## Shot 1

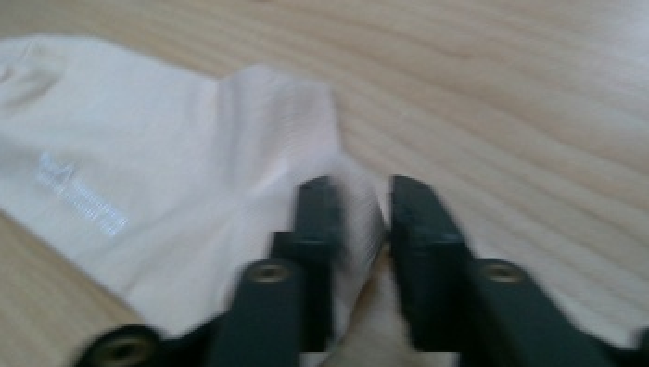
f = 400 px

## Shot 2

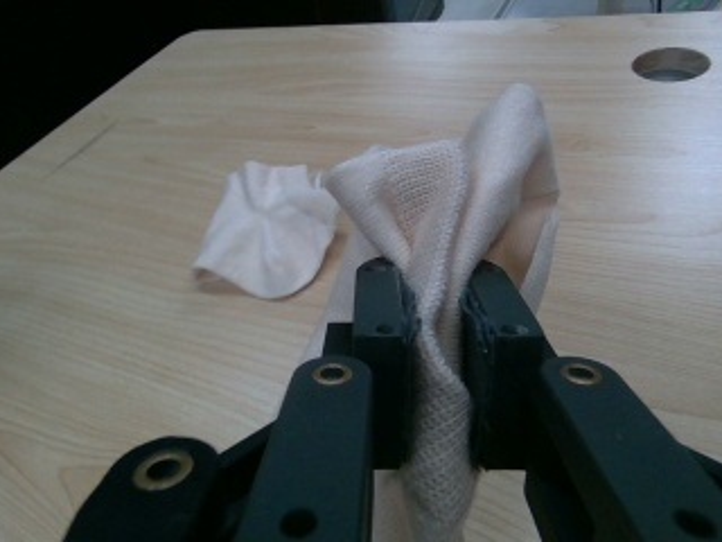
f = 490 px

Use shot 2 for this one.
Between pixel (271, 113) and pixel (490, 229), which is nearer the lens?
pixel (490, 229)
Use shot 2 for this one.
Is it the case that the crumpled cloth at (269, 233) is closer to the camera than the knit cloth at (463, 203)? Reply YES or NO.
NO
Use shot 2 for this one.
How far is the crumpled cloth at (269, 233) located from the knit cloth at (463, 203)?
20.6 centimetres
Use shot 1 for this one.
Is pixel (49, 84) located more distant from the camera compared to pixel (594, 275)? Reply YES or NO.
YES
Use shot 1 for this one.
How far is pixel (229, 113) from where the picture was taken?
13.7 centimetres
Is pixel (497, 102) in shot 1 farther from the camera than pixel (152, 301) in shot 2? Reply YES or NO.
NO
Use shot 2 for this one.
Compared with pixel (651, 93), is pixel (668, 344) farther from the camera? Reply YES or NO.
NO
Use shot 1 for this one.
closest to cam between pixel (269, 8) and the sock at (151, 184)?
the sock at (151, 184)
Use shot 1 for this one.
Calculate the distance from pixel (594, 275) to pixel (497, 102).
6.0 centimetres
